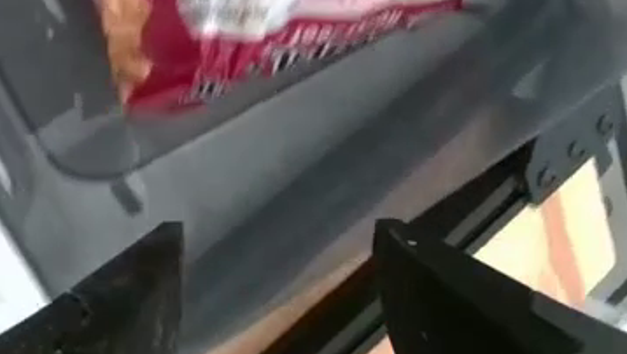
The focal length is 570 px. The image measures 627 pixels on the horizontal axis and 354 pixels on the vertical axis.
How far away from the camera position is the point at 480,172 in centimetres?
25.5

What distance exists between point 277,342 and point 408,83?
0.116m

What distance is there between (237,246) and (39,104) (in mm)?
87

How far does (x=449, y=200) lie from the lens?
250 millimetres

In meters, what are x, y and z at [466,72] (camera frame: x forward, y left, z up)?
(0.240, -0.061, 0.043)

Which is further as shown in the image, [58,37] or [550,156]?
[550,156]

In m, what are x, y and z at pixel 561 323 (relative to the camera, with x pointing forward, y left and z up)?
(0.071, -0.028, -0.017)

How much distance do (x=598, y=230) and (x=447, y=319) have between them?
0.291 meters

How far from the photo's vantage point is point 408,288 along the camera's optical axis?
0.094 metres

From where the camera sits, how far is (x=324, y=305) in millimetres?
243

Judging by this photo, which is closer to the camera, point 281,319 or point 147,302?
point 147,302

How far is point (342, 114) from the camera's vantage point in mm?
221

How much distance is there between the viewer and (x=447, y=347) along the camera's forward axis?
8.4cm

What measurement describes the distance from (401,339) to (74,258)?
0.119 m

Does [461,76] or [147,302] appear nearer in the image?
[147,302]

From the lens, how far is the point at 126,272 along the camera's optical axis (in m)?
0.078

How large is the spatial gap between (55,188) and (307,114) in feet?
0.308

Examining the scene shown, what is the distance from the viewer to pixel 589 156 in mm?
269

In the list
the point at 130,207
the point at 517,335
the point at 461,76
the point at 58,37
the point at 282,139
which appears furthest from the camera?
the point at 461,76

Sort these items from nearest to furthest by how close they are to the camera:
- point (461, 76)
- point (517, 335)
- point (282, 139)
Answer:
point (517, 335)
point (282, 139)
point (461, 76)

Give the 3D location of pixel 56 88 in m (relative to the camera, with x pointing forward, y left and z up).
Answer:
(0.158, 0.076, 0.026)

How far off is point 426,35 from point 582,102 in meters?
0.070

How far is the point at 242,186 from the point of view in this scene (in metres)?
0.206
